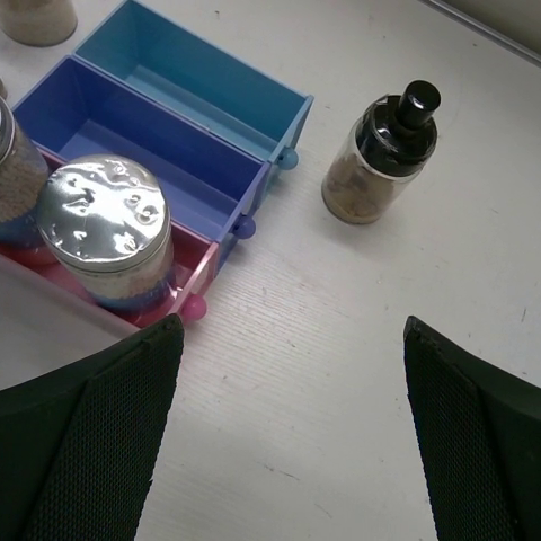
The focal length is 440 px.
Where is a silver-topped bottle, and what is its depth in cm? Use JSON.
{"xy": [103, 214], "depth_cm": 20.3}
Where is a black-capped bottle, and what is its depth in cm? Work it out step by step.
Location: (386, 151)
Endpoints: (354, 126), (415, 176)
Span in pixels = √((415 − 354)² + (176 − 126)²) = 79 px
Real span ≈ 5.9 cm
Distance = focal length × real span / span in pixels = 440 × 5.9 / 79 = 32.9 cm
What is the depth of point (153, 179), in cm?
21.6
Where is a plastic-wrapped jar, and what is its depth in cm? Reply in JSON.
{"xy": [37, 23], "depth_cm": 37.1}
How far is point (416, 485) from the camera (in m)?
0.35
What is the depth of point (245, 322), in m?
0.36
